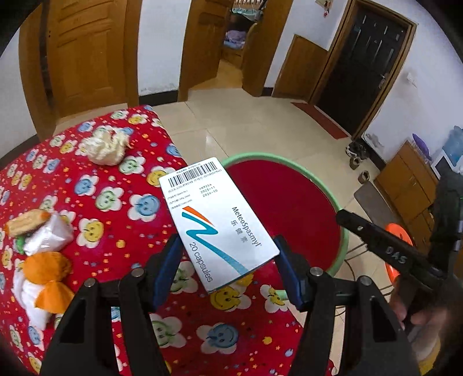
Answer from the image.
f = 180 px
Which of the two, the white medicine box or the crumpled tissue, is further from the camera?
The crumpled tissue is the farther one.
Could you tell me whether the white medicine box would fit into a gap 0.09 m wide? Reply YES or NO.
YES.
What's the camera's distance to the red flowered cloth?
I'd estimate 0.172 m.
